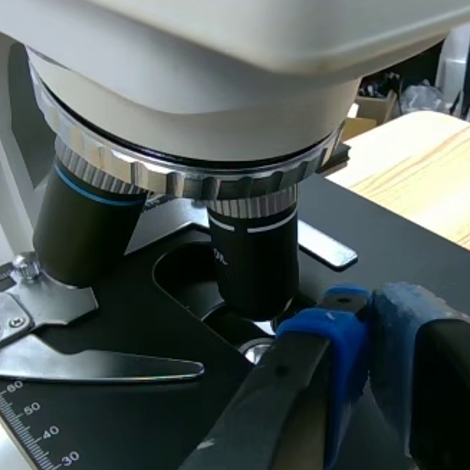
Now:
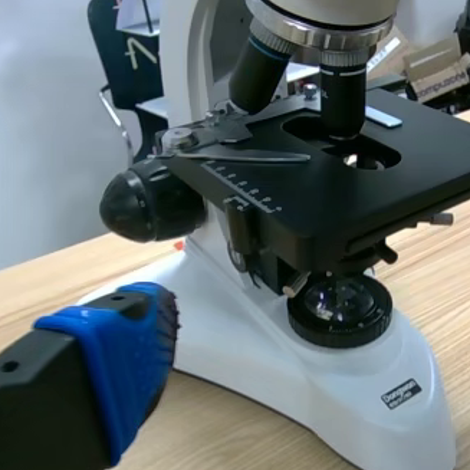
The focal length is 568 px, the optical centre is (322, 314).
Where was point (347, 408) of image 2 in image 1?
out of view
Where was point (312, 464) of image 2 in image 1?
out of view
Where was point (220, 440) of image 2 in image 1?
out of view
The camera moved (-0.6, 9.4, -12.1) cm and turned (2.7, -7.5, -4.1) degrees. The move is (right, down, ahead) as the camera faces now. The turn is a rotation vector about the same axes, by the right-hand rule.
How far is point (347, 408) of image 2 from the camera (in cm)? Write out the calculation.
Match in image 1: out of view, so can't triangulate
Depth ~ 31.9 cm
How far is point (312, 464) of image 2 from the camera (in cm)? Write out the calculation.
Match in image 1: out of view, so can't triangulate
Depth ~ 35.6 cm
